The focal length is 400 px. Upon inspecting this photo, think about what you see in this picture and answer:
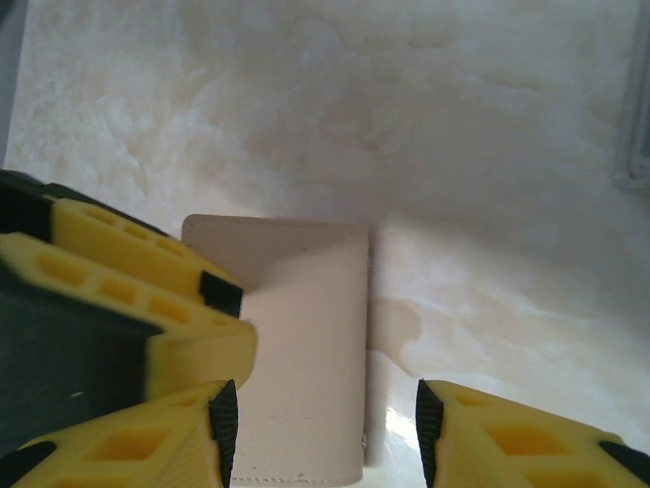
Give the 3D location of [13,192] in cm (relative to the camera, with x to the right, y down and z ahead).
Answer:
(-8.5, -1.4, 10.9)

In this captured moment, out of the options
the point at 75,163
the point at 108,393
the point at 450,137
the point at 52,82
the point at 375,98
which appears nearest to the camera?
the point at 108,393

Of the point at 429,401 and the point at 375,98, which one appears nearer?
the point at 429,401

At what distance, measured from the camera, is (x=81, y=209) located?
4.75 inches

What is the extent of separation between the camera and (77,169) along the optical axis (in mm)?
348

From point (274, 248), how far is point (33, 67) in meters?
0.435

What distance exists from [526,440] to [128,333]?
0.075 m

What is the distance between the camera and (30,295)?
0.227 ft

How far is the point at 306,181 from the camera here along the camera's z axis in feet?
0.637

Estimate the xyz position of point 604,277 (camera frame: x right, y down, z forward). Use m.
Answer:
(0.086, 0.010, 0.122)

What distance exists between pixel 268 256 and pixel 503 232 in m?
0.087

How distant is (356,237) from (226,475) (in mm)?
99

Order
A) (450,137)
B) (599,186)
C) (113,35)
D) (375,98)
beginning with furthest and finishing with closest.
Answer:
(113,35) → (375,98) → (450,137) → (599,186)

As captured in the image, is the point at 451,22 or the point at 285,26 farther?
the point at 285,26

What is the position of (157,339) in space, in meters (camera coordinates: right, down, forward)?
(-0.033, 0.019, 0.078)

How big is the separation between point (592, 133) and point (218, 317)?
12.7 centimetres

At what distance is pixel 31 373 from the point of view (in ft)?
0.232

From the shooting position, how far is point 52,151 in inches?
15.10

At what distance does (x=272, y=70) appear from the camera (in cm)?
21.1

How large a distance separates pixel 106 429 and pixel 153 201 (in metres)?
0.229

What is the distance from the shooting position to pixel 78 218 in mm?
115

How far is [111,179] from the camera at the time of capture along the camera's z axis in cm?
31.0

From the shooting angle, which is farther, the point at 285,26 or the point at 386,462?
the point at 285,26
